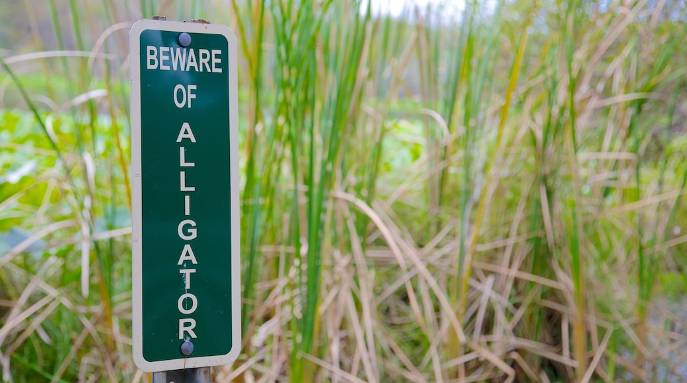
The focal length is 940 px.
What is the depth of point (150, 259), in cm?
123.1
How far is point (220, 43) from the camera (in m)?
1.26
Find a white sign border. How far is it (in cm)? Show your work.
Pixel: (137, 193)
Opposite edges: (176, 22), (184, 366)
Apparent size = sqrt((184 - 176)**2 + (366 - 22)**2) = 344 px
Actual size ~ 45.0 cm
Distance = focal length * actual size / apparent size = 940 * 45.0 / 344 = 123.0 cm
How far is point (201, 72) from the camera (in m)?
1.25
